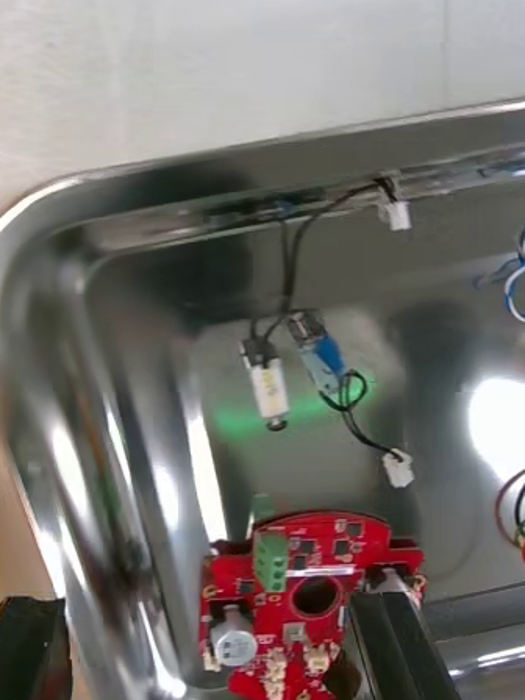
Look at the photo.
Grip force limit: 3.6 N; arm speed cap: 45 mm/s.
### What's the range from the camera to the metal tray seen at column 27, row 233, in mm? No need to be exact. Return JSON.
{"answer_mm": 146}

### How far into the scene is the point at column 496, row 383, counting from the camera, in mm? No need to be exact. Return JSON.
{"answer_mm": 228}

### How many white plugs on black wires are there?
There are two white plugs on black wires.

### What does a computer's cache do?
It keeps frequently used data close at hand so it can be accessed faster.

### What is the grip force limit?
3.6 N

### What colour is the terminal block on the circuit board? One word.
Green

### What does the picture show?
A shiny metal tray holds a red circuit board and some small parts with thin wires and white connectors, with dark gripper fingers at the bottom edge.

